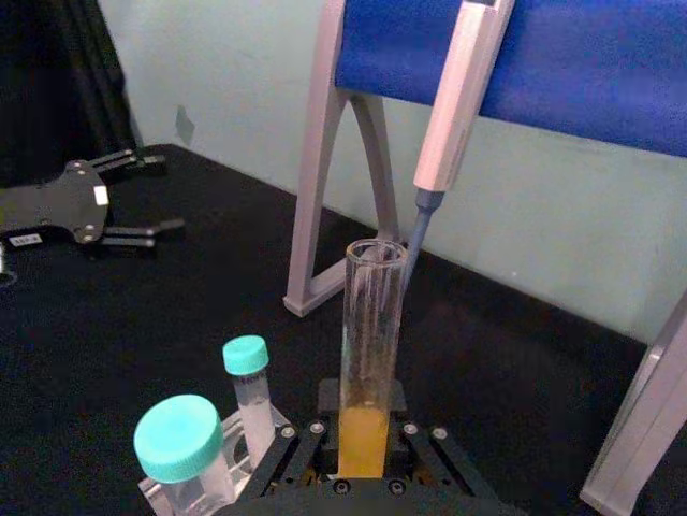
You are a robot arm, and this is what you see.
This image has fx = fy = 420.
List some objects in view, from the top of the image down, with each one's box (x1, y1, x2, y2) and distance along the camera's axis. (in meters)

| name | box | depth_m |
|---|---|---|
| plastic tube with teal cap | [223, 335, 275, 470] | 0.203 |
| plastic tube with teal cap | [134, 395, 236, 516] | 0.167 |

